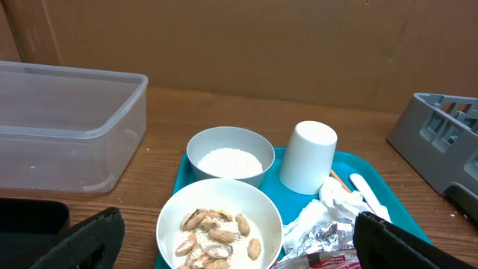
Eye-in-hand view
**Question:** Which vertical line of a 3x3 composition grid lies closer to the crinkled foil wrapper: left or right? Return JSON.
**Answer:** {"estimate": "right"}

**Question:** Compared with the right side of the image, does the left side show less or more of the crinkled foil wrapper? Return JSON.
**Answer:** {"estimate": "less"}

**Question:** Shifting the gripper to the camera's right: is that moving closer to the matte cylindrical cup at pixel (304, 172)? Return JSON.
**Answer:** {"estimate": "yes"}

